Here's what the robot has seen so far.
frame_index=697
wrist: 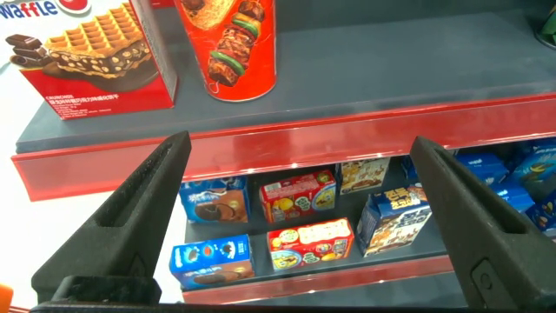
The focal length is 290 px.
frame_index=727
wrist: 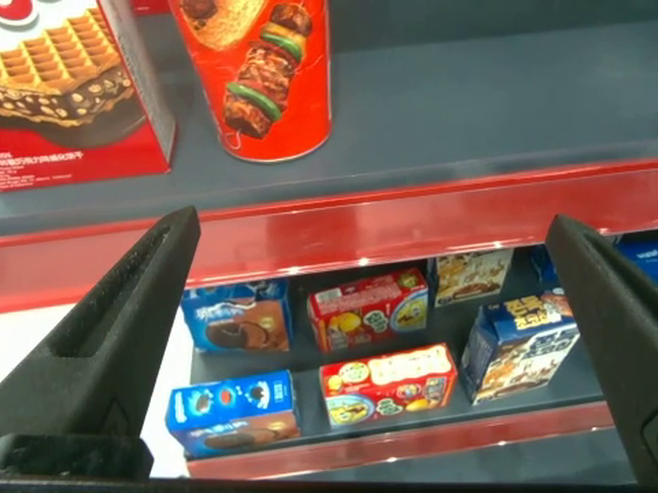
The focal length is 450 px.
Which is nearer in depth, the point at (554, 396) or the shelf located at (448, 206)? The shelf located at (448, 206).
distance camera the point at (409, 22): 32.2 cm.
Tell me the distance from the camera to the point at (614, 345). 9.3 cm.
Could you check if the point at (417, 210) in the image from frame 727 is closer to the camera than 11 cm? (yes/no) No.
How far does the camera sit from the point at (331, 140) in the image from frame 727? 23.8 cm.
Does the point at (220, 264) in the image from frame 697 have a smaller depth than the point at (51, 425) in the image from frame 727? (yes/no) No.
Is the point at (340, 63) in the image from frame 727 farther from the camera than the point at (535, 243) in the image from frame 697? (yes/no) Yes.
